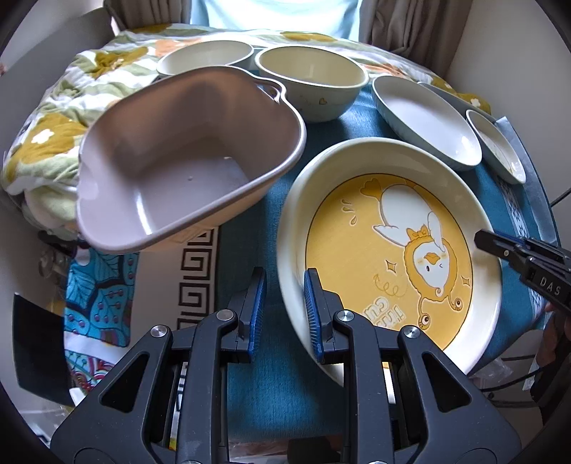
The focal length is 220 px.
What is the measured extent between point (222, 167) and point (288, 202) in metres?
0.085

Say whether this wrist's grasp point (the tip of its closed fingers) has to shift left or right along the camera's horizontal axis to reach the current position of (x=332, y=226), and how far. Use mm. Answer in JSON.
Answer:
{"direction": "right", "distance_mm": 35}

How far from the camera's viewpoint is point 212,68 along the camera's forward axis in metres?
0.163

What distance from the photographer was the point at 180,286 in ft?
0.459

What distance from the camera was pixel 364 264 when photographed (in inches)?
5.84

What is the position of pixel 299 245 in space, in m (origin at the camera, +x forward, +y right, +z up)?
(0.140, 0.009, -0.016)

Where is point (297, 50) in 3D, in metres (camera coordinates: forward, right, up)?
(0.217, 0.015, 0.214)

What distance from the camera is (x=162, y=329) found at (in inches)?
2.50

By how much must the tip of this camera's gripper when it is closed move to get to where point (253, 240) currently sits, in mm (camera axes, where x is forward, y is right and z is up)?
(30, -23, 20)

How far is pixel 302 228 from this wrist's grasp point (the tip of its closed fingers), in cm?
3.4

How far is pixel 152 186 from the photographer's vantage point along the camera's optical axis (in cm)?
17.1

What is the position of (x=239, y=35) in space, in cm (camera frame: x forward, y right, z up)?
(72.1, -20.8, 83.7)

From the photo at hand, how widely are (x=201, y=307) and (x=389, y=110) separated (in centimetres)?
27.0

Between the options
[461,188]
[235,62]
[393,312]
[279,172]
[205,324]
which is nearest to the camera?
[205,324]

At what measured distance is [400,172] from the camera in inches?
7.38

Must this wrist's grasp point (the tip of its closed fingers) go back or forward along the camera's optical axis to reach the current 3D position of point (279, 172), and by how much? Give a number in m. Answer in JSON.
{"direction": "back", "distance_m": 0.026}

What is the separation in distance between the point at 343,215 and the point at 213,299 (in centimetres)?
11.4

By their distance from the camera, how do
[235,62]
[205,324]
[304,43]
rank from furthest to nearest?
[304,43]
[235,62]
[205,324]

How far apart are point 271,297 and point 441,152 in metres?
0.226

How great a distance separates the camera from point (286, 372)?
0.380 feet

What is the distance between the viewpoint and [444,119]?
0.273 m

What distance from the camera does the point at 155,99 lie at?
156 millimetres

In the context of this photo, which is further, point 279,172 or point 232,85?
point 232,85

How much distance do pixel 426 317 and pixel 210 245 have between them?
17.3 centimetres

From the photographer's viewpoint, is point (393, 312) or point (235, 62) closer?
point (393, 312)

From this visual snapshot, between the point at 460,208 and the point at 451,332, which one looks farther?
the point at 460,208

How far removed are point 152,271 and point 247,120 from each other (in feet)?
0.478
